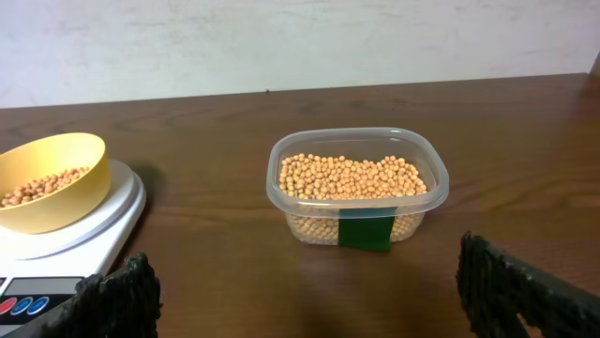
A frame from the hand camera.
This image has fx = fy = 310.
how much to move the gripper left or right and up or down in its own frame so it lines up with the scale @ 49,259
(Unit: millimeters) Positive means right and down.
-228, 121
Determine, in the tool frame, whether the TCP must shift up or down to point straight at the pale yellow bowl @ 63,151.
down
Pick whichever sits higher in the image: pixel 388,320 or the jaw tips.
the jaw tips
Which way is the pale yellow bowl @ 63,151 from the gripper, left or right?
left
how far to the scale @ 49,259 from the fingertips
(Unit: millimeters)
295
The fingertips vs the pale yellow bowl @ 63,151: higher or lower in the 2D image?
lower
